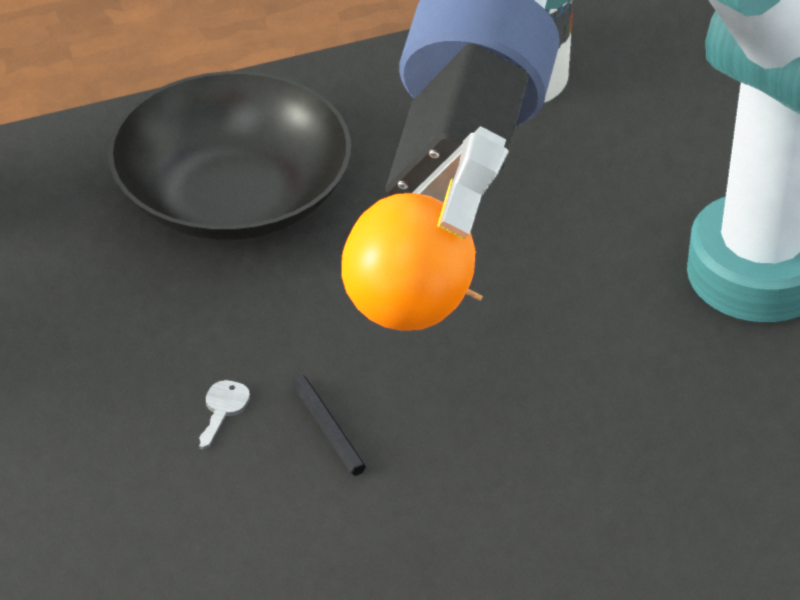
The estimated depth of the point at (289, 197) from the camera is 1.48 meters.
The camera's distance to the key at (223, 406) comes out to 1.36 meters.
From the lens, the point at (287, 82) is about 1.51 meters away.
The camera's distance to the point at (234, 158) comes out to 1.51 meters.
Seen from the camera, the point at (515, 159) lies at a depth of 1.52 meters.
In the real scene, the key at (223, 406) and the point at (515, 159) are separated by 0.28 meters, point to point.
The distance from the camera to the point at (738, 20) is 1.23 meters.
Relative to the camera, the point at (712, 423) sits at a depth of 1.35 meters.
